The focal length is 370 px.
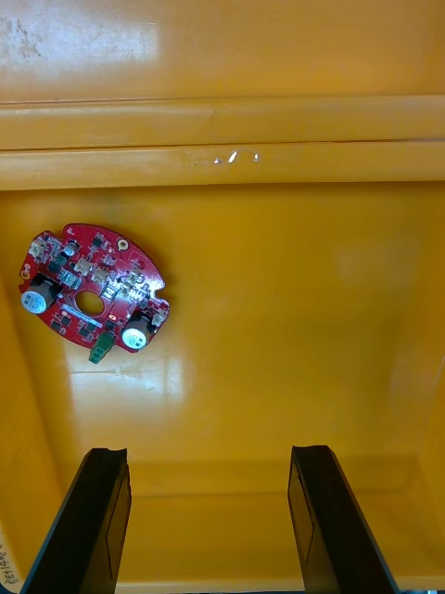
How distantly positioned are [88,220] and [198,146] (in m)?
0.104

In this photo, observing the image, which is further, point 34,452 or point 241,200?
point 34,452

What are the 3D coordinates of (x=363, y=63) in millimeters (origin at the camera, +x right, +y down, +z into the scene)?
(77, -115, 185)

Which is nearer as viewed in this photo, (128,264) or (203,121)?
(203,121)

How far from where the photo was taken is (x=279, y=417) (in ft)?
0.914

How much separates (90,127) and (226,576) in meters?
0.311

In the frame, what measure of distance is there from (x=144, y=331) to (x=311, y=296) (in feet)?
0.357

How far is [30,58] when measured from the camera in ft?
0.604

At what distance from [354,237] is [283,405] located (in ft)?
0.441

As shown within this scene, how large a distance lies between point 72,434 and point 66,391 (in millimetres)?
44

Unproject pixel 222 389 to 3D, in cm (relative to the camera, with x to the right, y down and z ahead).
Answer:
(0.7, 7.4, 26.8)

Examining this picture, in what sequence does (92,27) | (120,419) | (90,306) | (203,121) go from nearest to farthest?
(203,121)
(92,27)
(90,306)
(120,419)

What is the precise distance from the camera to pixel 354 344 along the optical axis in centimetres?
25.2

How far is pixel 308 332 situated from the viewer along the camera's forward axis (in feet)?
0.816

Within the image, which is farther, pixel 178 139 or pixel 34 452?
pixel 34 452

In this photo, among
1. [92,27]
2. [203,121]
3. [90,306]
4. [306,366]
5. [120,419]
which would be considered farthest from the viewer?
[120,419]

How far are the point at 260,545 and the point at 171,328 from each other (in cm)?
19.1

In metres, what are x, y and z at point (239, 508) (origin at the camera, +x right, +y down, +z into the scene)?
(0.022, 0.187, 0.308)

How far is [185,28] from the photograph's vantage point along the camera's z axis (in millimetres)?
179

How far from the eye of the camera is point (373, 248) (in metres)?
0.225

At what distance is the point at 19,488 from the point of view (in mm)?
250

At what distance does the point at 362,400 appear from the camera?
272 millimetres

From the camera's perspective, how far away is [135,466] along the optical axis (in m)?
0.301
